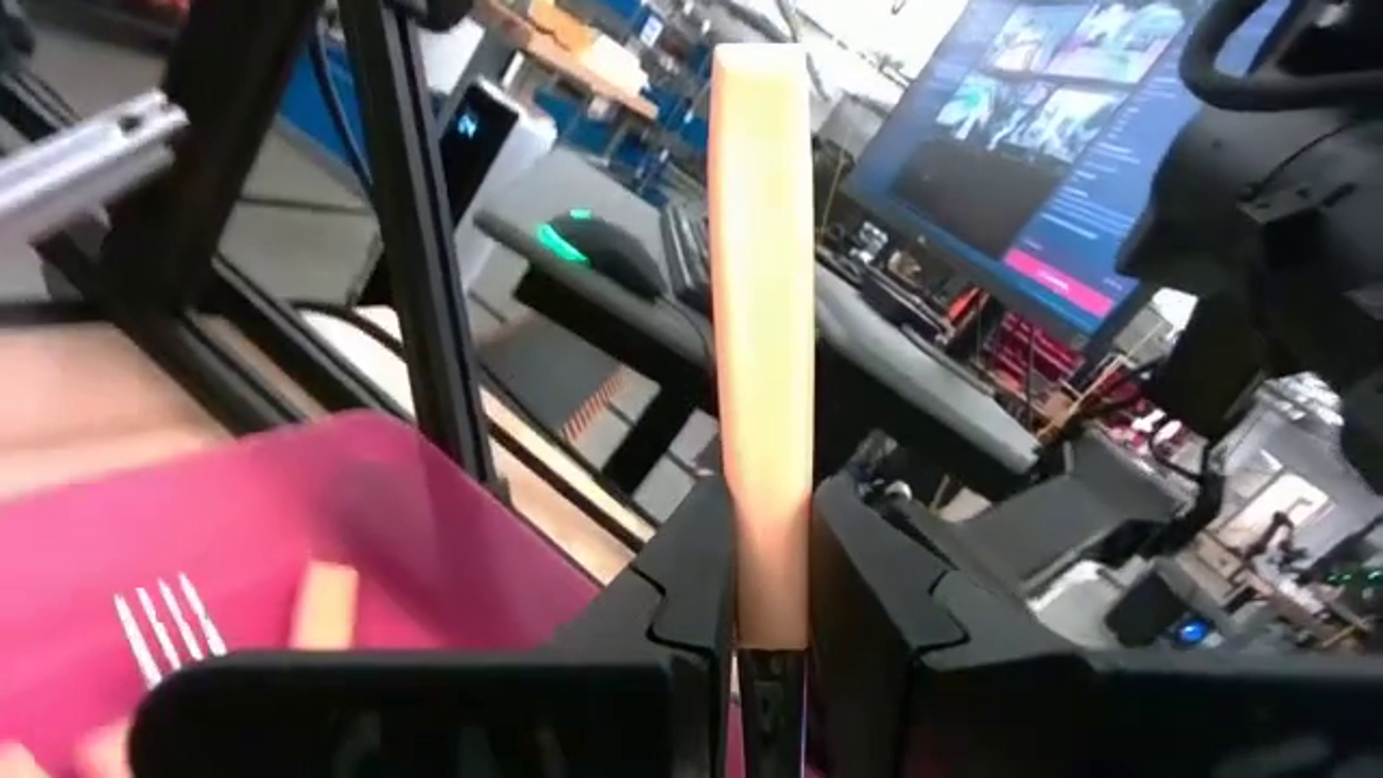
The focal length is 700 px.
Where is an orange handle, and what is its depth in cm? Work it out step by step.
Position in the image: (759, 325)
Edges: (714, 348), (814, 345)
Size in pixels = √((814 - 714)² + (348 - 345)²) = 100 px
Real size ≈ 1.4 cm
Distance = focal length · real size / size in pixels = 700 · 1.4 / 100 = 9.8 cm
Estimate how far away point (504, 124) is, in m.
0.60
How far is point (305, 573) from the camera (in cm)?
27.3
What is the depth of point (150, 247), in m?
0.32
